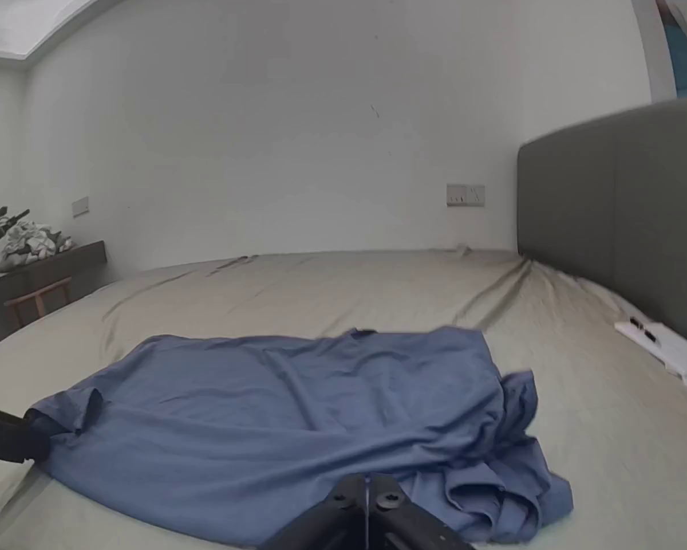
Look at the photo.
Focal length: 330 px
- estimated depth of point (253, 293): 89 cm
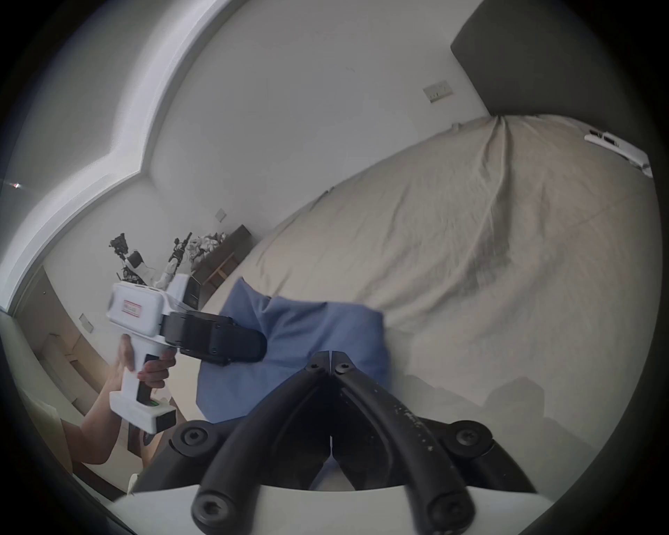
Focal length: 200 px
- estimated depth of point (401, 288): 24 cm
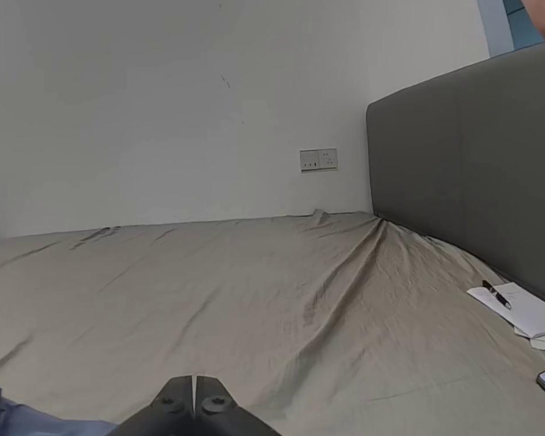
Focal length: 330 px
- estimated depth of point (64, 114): 135 cm
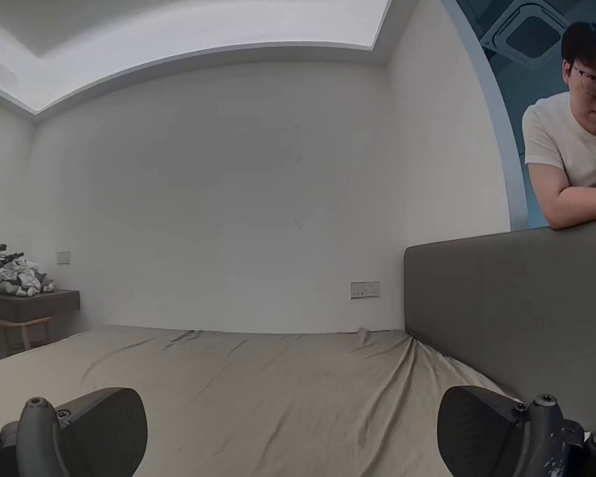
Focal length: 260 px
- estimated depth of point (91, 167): 151 cm
